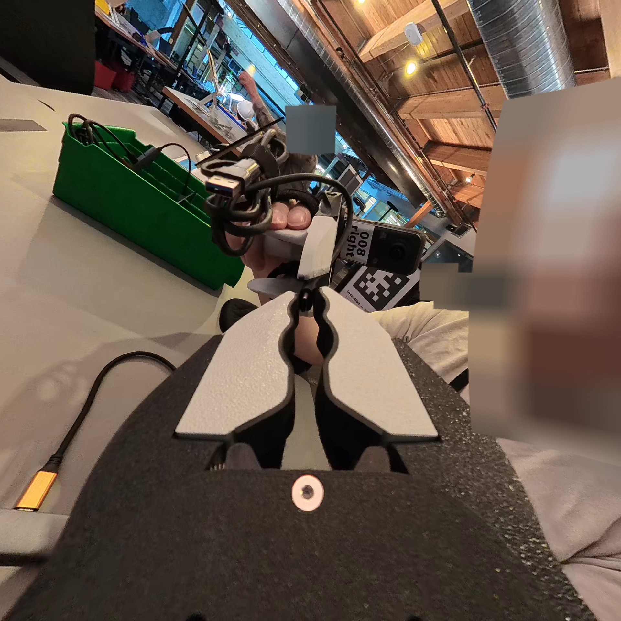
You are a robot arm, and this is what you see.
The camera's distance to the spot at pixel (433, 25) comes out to 3.030 meters.
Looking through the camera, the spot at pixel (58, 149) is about 0.469 meters away.
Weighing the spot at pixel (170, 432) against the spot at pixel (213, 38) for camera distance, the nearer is the spot at pixel (170, 432).
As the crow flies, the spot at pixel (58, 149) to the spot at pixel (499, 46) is 2.979 meters.
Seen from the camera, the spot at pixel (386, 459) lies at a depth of 0.058 meters.
